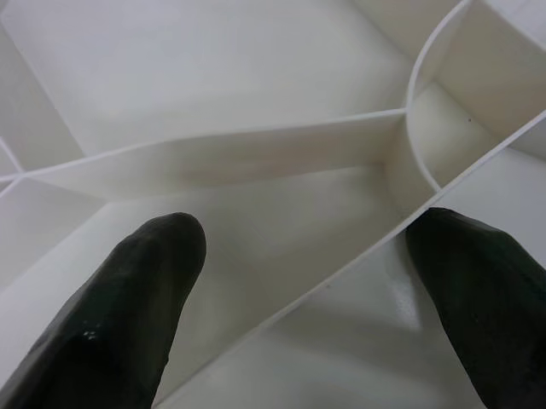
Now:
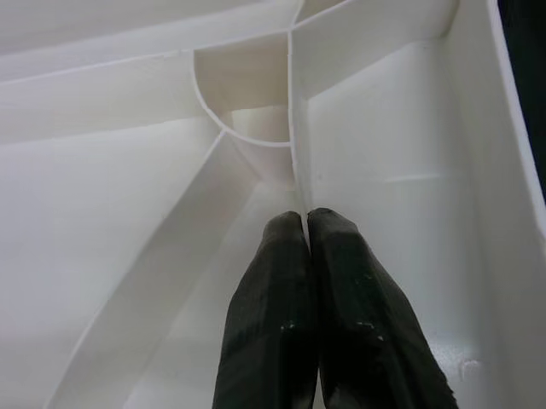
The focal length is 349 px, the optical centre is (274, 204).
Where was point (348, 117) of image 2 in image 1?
out of view
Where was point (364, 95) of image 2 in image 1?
out of view
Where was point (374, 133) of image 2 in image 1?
out of view
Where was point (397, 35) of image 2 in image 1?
out of view
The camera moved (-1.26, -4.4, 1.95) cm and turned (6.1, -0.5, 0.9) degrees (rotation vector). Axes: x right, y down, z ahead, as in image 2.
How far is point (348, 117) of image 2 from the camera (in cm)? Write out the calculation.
Match in image 1: out of view, so can't triangulate
Depth by eye ≈ 12.7 cm
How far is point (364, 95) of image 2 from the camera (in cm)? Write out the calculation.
Match in image 1: out of view, so can't triangulate
Depth by eye ≈ 12.8 cm
